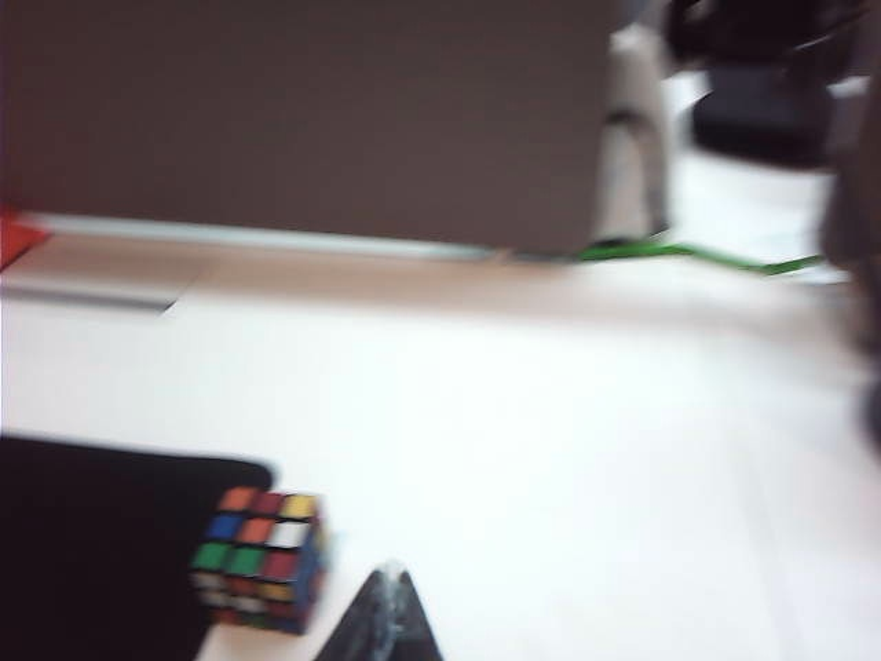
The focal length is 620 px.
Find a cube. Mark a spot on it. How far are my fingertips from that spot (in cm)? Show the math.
Where the fingertips would meet: pixel (389, 572), depth ~ 9.6 cm
Cube: pixel (258, 563), depth ~ 34.4 cm
Ahead = object depth - fingertip depth = 34.4 - 9.6 = 24.8 cm
Right of the fingertips ~ -9.5 cm
Down from the fingertips ~ 9.1 cm
Straight-line distance = sqrt(ahead**2 + right**2 + down**2) = sqrt(24.8**2 + (-9.5)**2 + 9.1**2) = 28.1 cm
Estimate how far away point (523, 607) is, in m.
0.381
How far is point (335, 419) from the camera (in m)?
0.508
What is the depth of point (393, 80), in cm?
57.8
